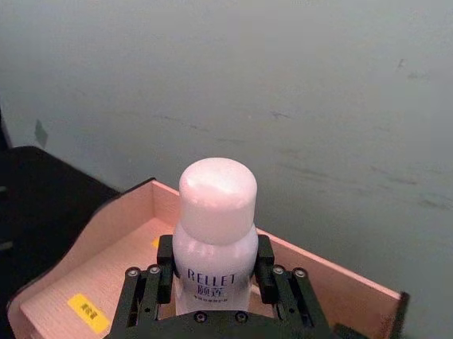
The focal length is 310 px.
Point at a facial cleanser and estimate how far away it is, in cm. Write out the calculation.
Location: (216, 253)
Edge pixels: (173, 236), (257, 235)
Apparent span = √((257 - 173)² + (236 - 235)²) = 84 px
Real span ≈ 3.9 cm
Depth = focal length × real span / apparent span = 310 × 3.9 / 84 = 14.4 cm
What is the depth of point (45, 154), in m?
0.761
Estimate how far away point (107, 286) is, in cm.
30.7
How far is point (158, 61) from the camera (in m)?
0.436
